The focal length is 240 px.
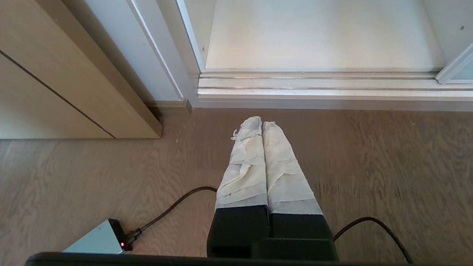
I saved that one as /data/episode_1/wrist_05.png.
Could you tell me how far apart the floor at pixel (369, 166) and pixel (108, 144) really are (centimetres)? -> ~84.8 centimetres
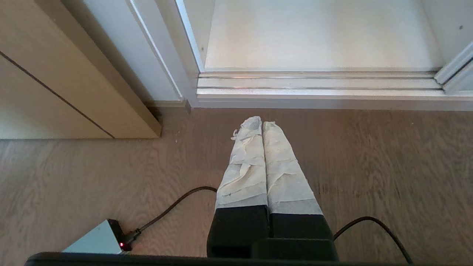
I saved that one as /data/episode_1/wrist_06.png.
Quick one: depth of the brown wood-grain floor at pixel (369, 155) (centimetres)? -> ~74.1 centimetres
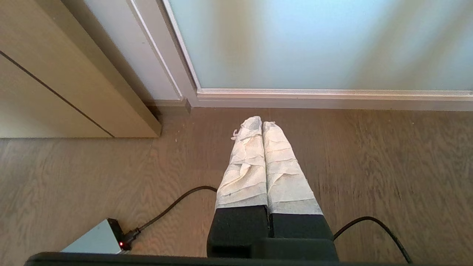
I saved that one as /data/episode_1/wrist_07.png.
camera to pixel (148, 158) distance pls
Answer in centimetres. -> ~78.0 centimetres
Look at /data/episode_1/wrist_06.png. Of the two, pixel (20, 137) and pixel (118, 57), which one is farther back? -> pixel (20, 137)
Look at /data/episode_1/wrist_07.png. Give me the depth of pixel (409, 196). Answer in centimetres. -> ~68.2 centimetres
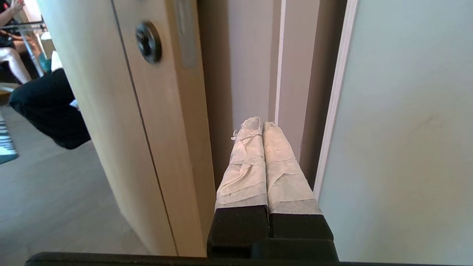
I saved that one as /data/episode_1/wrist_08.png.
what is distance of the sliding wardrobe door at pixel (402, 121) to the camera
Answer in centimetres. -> ~31.1 centimetres
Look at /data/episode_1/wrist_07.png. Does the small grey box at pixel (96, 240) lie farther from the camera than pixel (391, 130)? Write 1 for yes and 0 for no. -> 0
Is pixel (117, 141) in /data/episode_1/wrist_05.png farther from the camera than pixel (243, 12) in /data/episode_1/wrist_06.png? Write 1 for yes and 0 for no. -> 0
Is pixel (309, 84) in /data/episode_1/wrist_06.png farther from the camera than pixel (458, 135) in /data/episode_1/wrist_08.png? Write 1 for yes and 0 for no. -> 1
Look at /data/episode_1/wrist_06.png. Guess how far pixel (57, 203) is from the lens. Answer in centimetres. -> ~73.8 centimetres
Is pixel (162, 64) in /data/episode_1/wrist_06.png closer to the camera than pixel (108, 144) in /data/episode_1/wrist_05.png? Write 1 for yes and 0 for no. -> 1
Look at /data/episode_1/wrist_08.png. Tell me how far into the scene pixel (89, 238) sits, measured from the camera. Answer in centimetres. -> ~120.3 centimetres
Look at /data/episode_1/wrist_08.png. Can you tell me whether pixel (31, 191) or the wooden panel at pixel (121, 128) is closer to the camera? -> the wooden panel at pixel (121, 128)
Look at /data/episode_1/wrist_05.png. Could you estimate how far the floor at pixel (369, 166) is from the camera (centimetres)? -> ~72.7 centimetres
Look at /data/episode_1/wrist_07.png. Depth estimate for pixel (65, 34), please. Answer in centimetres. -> ~39.7 centimetres
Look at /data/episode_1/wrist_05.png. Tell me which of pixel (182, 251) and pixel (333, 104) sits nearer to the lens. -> pixel (182, 251)
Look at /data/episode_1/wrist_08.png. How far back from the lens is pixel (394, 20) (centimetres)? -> ~28.2 centimetres
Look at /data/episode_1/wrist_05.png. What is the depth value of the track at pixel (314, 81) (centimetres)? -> ~78.6 centimetres
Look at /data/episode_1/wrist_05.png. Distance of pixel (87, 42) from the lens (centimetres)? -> ~44.6 centimetres
